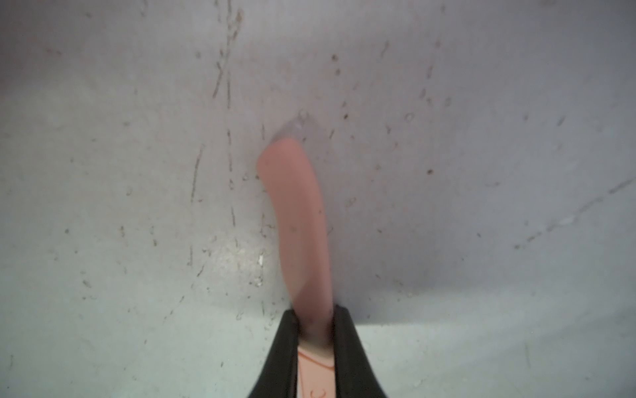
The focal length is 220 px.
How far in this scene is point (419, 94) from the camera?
69mm

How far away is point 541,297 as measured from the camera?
8.7cm

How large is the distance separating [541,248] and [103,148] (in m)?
0.163

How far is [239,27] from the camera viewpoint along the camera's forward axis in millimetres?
67

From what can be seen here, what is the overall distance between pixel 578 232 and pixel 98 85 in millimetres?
172

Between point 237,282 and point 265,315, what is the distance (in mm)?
20

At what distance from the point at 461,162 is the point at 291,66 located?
0.205ft

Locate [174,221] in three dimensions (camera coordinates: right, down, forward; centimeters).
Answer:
(-5.5, 1.0, 8.8)

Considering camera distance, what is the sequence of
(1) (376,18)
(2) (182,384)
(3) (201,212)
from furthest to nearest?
1. (2) (182,384)
2. (3) (201,212)
3. (1) (376,18)

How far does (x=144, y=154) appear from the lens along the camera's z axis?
0.263 feet

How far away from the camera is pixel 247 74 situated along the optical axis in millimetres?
71

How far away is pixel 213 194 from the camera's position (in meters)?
0.083

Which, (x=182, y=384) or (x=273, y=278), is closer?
(x=273, y=278)

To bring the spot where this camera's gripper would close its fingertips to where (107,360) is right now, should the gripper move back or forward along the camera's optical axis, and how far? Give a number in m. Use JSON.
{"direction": "forward", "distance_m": 0.019}

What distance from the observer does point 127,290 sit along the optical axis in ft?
0.326

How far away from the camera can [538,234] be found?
0.262ft

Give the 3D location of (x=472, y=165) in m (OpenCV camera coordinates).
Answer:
(0.053, -0.009, 0.074)

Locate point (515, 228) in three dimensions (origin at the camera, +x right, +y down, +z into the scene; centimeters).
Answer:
(7.2, 1.1, 8.0)

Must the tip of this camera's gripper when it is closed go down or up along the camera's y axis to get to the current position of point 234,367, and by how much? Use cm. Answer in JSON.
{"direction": "down", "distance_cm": 2.9}

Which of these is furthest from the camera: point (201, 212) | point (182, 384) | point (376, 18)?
point (182, 384)

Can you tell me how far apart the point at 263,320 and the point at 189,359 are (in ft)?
0.153

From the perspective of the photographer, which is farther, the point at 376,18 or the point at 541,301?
the point at 541,301

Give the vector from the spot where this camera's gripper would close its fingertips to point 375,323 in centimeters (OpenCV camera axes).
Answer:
(2.6, 0.2, 0.2)

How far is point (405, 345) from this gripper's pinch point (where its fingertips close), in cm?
4.2

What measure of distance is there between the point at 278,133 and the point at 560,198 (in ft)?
0.321

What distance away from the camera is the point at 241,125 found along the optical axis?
0.247 ft
